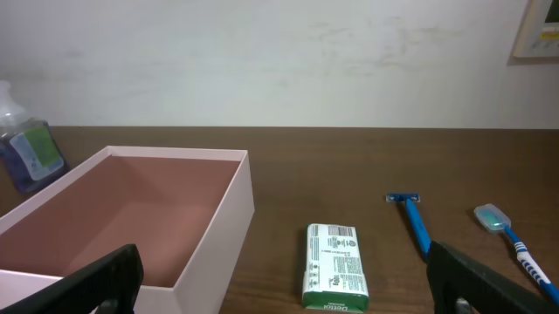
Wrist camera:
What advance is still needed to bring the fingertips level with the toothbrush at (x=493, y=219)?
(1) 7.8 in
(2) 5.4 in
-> 1
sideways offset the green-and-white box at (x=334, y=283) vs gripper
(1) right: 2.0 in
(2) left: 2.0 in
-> 1
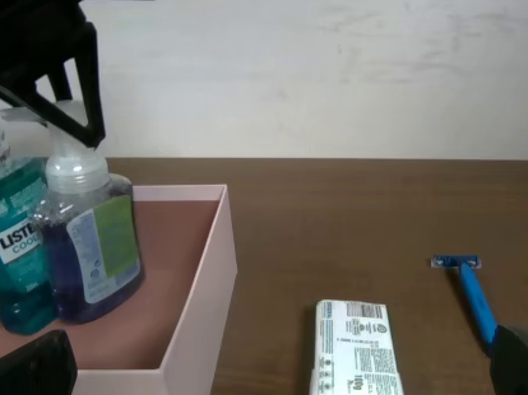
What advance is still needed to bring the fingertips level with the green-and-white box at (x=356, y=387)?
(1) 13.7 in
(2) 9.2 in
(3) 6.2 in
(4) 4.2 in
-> 4
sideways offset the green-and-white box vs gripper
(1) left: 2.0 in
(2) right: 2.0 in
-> 2
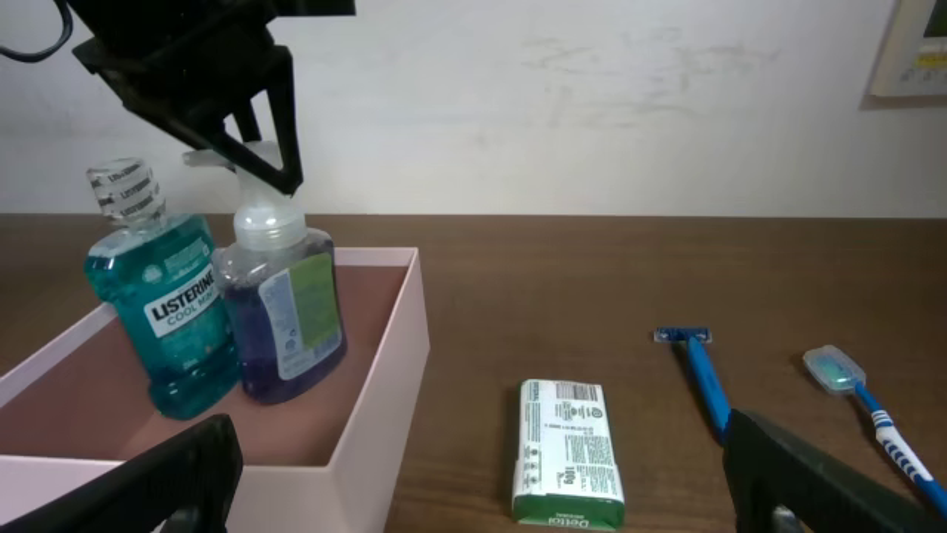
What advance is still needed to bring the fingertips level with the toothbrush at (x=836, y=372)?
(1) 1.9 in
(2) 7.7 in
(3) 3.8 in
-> 2
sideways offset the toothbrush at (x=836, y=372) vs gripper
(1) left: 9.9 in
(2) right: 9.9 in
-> 2
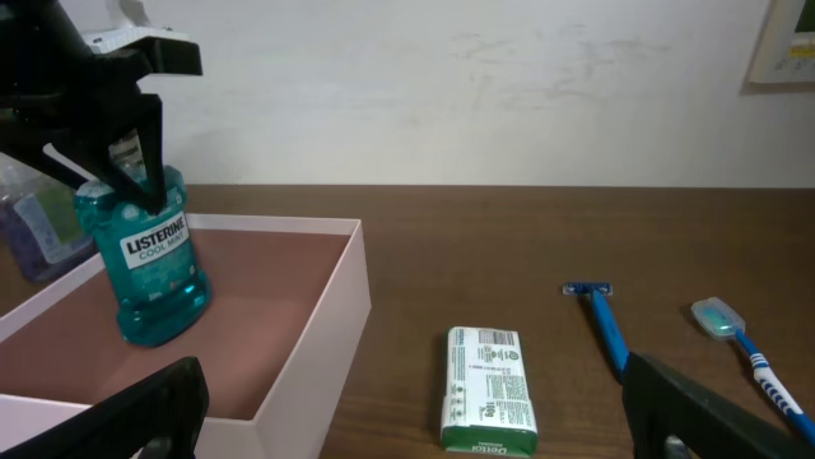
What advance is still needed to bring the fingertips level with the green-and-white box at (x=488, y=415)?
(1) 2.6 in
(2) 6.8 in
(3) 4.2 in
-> 3
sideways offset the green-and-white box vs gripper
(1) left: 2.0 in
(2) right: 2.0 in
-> 2
